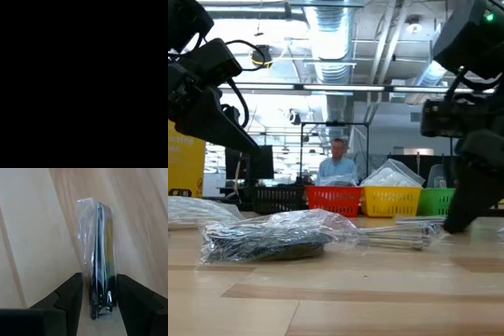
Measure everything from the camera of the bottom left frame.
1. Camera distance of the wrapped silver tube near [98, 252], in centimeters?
As far as I can tell, the wrapped silver tube near [98, 252] is 9.4 centimeters from the camera.
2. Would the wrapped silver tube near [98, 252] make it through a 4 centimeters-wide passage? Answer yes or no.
yes
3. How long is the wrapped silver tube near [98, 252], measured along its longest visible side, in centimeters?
The real-world length of the wrapped silver tube near [98, 252] comes to approximately 7.4 centimeters.
